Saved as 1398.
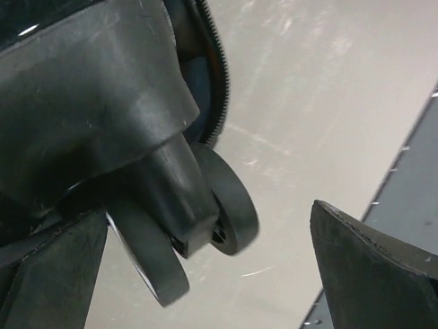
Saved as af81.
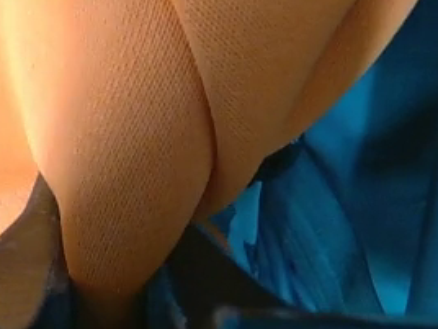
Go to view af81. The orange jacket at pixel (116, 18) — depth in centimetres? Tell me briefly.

8.9 cm, roughly.

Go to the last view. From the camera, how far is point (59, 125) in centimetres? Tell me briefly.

9.5 cm or so.

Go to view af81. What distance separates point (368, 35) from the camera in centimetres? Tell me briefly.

Maybe 11.7 cm.

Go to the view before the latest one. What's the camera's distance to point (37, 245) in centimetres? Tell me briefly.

Estimated at 9.3 cm.

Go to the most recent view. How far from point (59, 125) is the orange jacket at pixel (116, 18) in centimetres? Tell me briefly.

They're about 1.9 cm apart.

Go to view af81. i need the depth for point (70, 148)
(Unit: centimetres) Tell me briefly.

It's 9.5 cm away.

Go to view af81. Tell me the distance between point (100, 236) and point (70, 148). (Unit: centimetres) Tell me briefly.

roughly 1.4 cm

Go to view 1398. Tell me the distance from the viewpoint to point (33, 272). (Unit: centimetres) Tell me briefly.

8.6 cm or so.

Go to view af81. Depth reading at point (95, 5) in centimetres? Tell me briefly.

Roughly 8.8 cm from the viewpoint.

